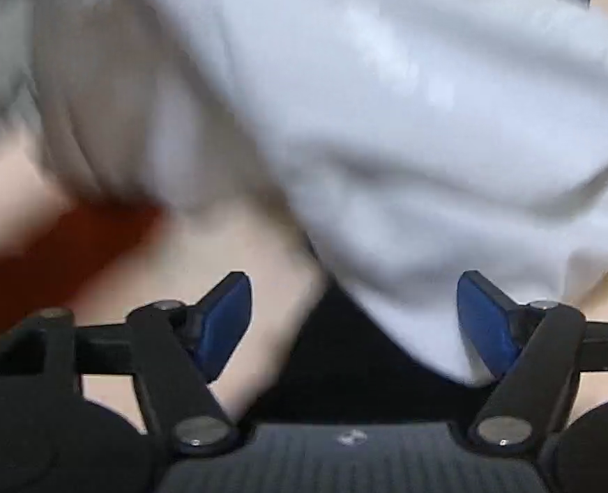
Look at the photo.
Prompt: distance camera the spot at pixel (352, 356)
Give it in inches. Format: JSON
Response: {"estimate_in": 7.5}

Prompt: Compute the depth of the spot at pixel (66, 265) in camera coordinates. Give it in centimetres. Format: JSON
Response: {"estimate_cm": 25.1}

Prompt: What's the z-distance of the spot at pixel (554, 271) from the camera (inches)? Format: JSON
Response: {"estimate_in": 6.0}

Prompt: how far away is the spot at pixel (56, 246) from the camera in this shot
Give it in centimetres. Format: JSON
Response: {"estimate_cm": 26.3}

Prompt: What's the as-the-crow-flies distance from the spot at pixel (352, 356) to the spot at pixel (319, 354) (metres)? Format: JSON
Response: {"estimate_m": 0.012}

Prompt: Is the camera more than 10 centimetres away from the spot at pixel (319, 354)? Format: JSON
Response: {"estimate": true}

